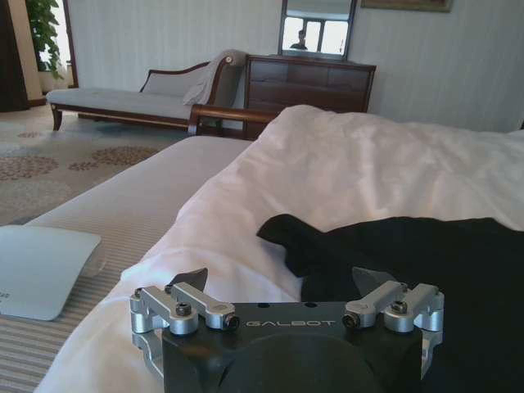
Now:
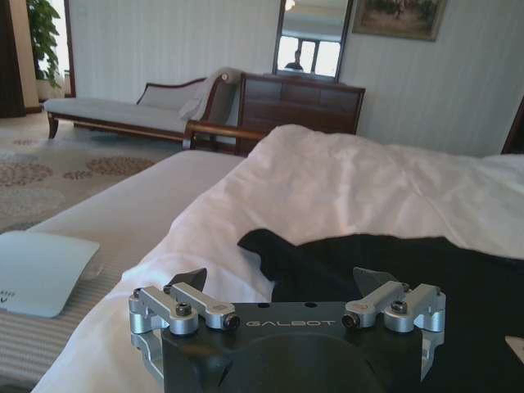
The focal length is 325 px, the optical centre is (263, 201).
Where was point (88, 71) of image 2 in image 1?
[90, 60]
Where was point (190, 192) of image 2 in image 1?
[198, 179]
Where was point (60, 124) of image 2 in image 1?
[64, 116]
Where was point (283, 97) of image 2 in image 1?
[290, 79]
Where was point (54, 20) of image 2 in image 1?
[53, 9]
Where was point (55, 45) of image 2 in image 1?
[55, 35]
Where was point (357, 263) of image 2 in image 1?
[398, 252]
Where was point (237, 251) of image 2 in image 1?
[256, 243]
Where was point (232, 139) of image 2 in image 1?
[239, 124]
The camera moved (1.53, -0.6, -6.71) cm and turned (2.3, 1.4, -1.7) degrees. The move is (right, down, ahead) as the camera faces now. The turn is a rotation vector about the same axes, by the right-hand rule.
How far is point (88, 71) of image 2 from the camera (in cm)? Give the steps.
Match in image 1: (90, 60)
Lens distortion: small
Corrected for the turn = (90, 60) rotated by (-2.3, -1.4, 1.7) degrees = (87, 68)
Parallax in y = 68 - 71 = -3 px, too small to triangulate
Depth by eye ≈ 369.8 cm
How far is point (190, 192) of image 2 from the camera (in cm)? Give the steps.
Match in image 1: (198, 179)
Lens distortion: small
Corrected for the turn = (198, 179) rotated by (-2.3, -1.4, 1.7) degrees = (190, 190)
Parallax in y = 190 - 192 = -2 px, too small to triangulate
Depth by eye ≈ 110.5 cm
